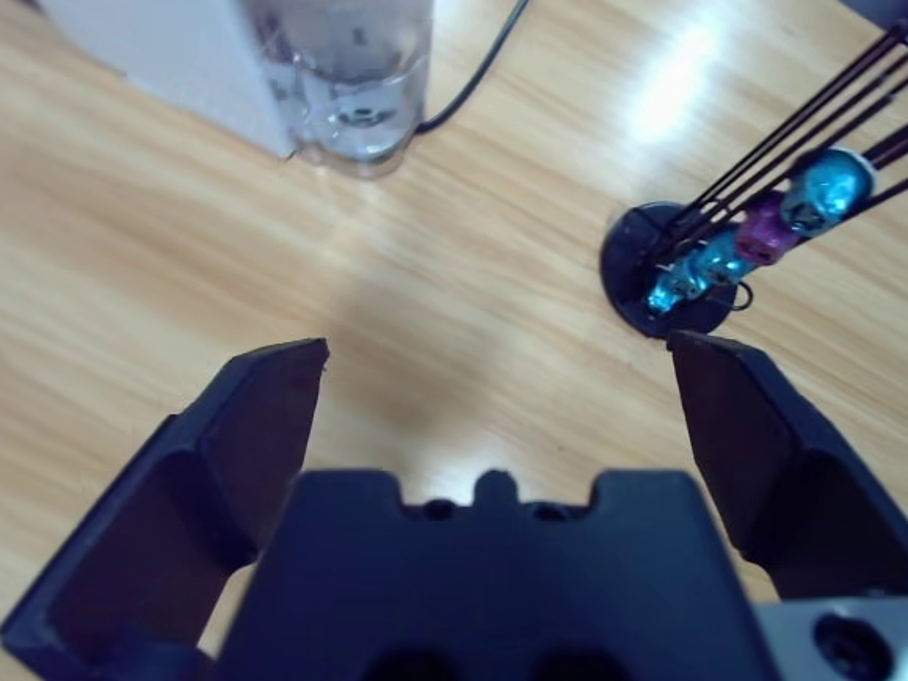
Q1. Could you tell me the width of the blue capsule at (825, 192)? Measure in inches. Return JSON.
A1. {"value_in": 1}

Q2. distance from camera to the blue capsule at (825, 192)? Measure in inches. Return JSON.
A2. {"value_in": 8}

